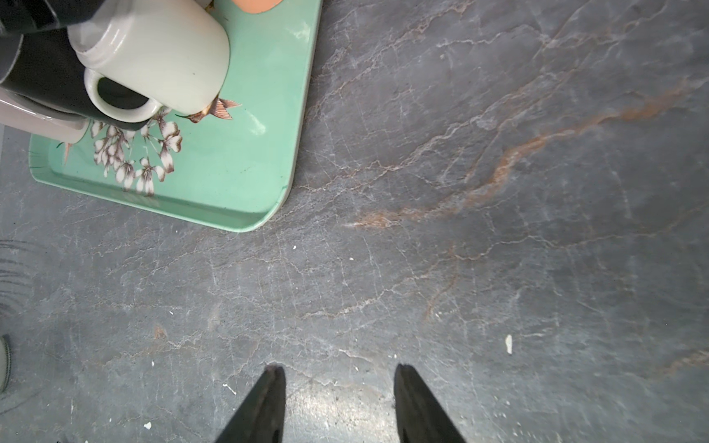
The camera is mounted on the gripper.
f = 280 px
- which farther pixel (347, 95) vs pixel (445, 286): Pixel (347, 95)
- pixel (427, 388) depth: 81 mm
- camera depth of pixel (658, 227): 132 mm
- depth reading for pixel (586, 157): 144 mm
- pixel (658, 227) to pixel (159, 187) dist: 360 mm
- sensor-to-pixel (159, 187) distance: 266 mm
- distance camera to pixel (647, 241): 133 mm
